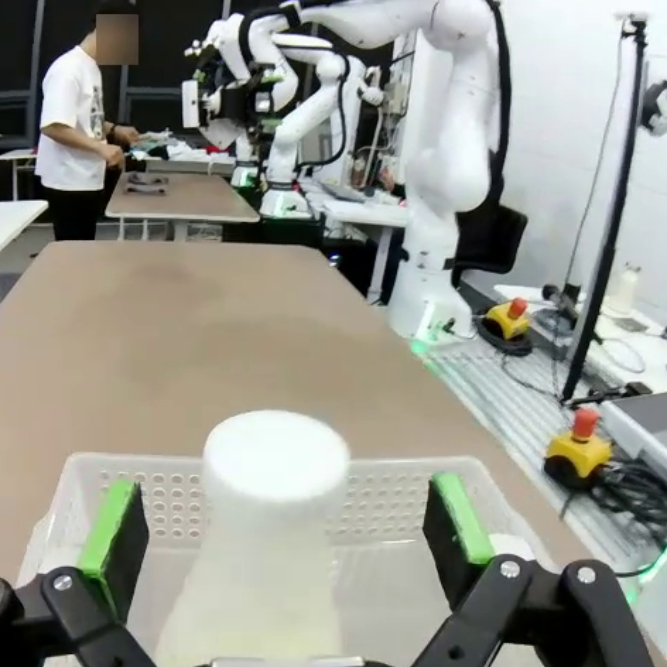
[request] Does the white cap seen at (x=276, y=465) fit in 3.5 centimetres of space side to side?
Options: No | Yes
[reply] No
